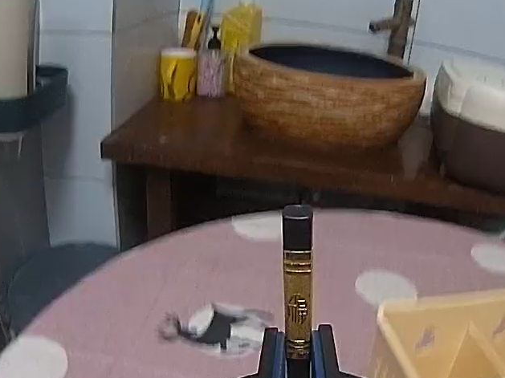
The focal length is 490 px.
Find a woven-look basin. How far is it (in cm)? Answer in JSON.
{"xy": [312, 95], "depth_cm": 80.7}
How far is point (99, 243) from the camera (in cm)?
100.9
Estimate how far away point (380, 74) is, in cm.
105.7
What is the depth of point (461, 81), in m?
0.778
